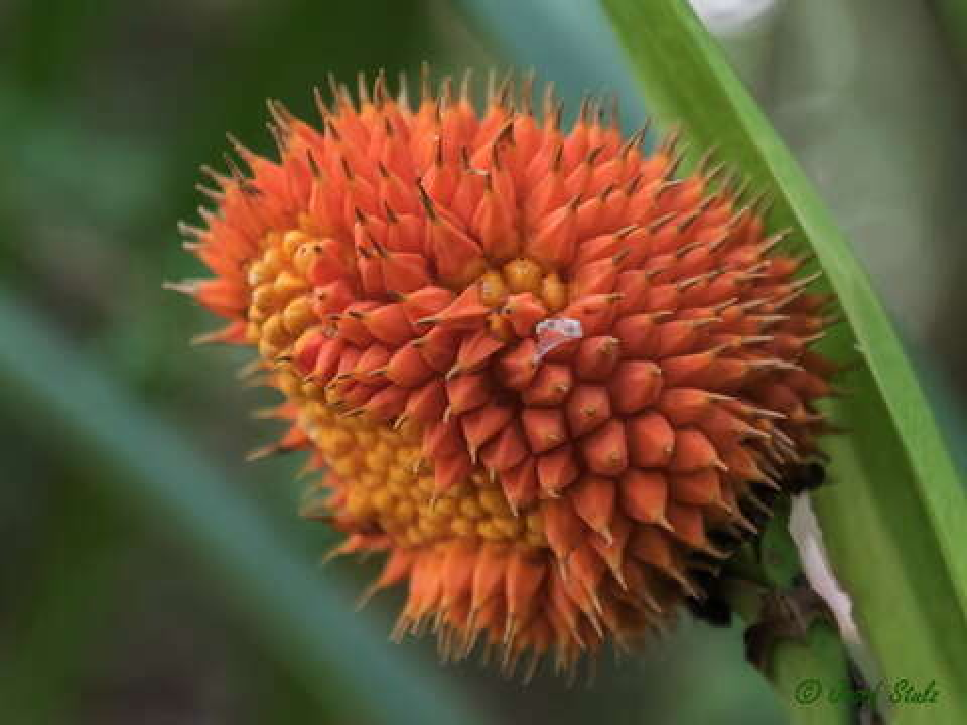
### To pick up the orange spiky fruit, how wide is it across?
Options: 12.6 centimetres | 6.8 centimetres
6.8 centimetres

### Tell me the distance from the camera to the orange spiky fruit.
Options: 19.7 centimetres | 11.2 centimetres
19.7 centimetres

